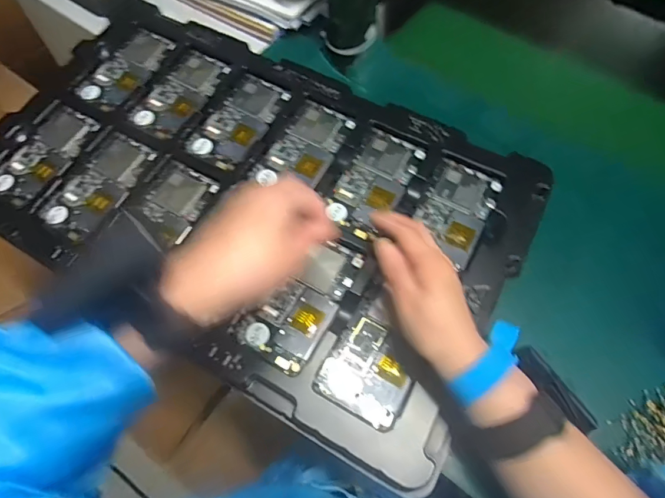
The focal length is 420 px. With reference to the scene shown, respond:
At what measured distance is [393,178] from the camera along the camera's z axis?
0.433m

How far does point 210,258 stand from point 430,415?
21.8 centimetres

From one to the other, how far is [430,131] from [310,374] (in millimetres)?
283

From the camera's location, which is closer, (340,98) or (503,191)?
(503,191)

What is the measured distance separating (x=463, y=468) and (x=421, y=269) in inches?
6.50

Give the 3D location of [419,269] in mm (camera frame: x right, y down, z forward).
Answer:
(63, 15, 309)

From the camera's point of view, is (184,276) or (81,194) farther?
(81,194)

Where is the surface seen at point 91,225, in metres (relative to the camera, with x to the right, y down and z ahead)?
(-0.246, -0.024, 0.414)

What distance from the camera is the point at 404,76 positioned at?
1.693ft

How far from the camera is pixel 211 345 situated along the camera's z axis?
354mm

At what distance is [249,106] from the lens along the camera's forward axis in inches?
18.54

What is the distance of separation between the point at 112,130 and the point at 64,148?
5.4cm

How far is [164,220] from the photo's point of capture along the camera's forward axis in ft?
1.346

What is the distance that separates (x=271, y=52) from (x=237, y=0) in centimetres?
9.6

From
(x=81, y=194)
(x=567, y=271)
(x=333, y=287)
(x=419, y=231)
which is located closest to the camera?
(x=419, y=231)

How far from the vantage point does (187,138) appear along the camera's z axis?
0.451m

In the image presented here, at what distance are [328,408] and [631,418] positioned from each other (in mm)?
246

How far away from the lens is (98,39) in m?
0.508

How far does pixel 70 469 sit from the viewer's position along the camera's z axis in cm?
23.4

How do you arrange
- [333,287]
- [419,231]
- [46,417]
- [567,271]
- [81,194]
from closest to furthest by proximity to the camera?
[46,417] → [419,231] → [333,287] → [81,194] → [567,271]

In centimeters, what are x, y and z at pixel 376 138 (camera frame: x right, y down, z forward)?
(4.8, -12.0, 45.4)

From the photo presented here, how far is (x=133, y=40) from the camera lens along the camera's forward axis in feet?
1.674
